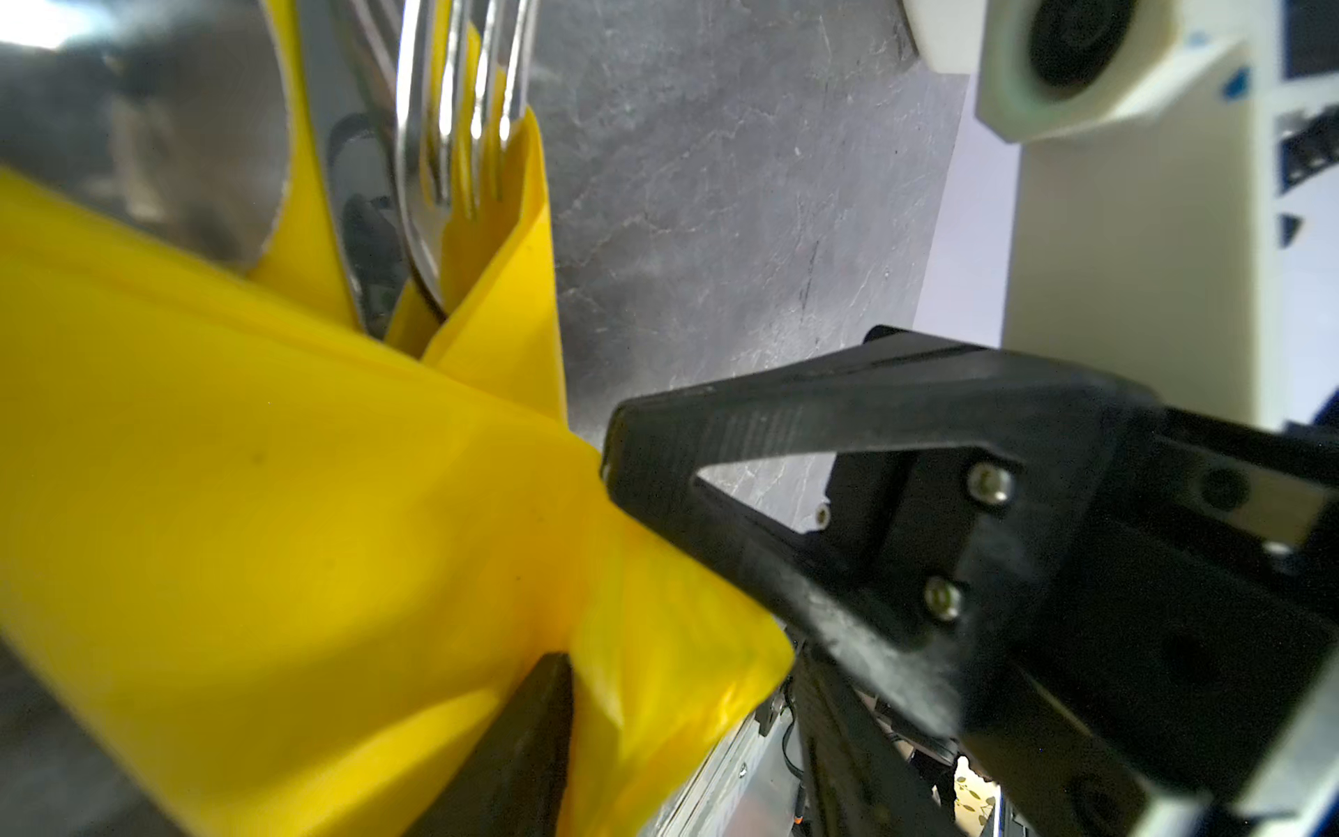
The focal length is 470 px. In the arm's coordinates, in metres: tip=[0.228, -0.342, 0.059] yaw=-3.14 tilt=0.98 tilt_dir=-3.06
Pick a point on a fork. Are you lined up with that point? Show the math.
Fork: pixel (425, 149)
Where the gripper would land if lowered vertically: (526, 591)
Gap right in the picture ≈ -0.009 m
Gap up in the picture ≈ 0.090 m
Picture right, in the arm's axes = (cos(yaw), sin(yaw)) = (cos(-3.14), sin(-3.14)) = (-1.000, -0.002)
Picture up, in the arm's axes = (-sin(yaw), cos(yaw)) = (0.002, -1.000)
Move = gap right × picture right + gap up × picture up = -0.009 × (-1.000, -0.002) + 0.090 × (0.002, -1.000) = (0.009, -0.090) m
New position = tip + move = (0.228, -0.342) + (0.009, -0.090) = (0.237, -0.432) m
Distance to move = √(0.009² + (-0.090)²) = 0.090 m
Lined up (within 0.02 m)? 0.090 ≥ 0.02, so no
